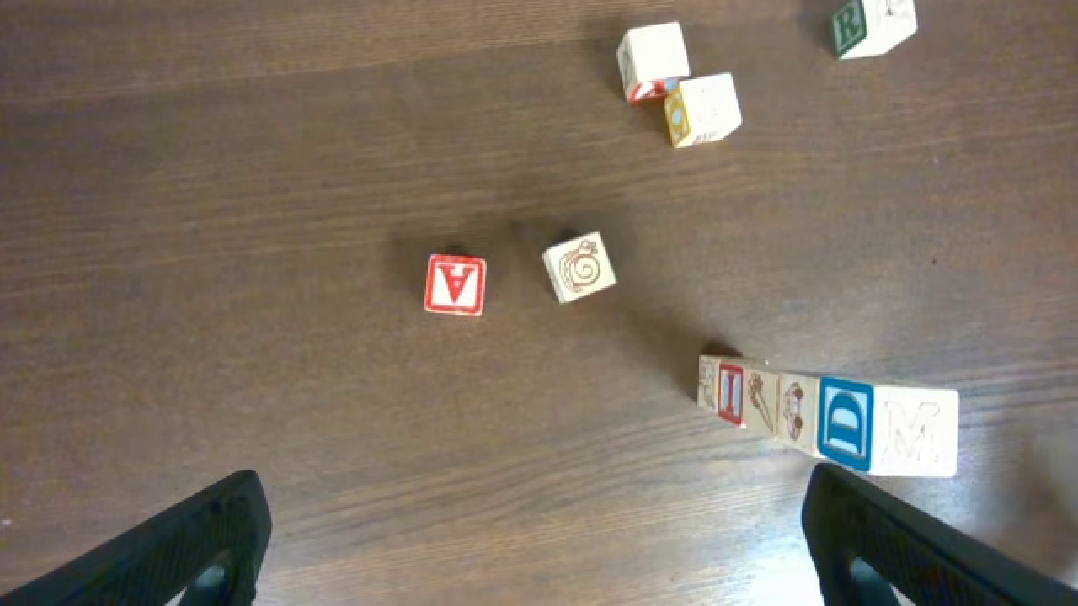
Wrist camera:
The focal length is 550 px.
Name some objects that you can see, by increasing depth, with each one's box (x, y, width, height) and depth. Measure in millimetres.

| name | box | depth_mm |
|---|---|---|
| wooden alphabet block | [869, 385, 89, 91] | 179 |
| wooden alphabet block | [817, 377, 57, 96] | 191 |
| wooden alphabet block | [776, 372, 44, 84] | 221 |
| wooden alphabet block | [743, 362, 37, 77] | 251 |
| wooden alphabet block | [718, 360, 28, 68] | 285 |
| wooden alphabet block | [424, 254, 63, 62] | 289 |
| wooden alphabet block | [542, 232, 74, 71] | 295 |
| wooden alphabet block | [618, 22, 71, 81] | 302 |
| wooden alphabet block | [664, 74, 79, 74] | 302 |
| wooden alphabet block | [697, 355, 24, 61] | 313 |

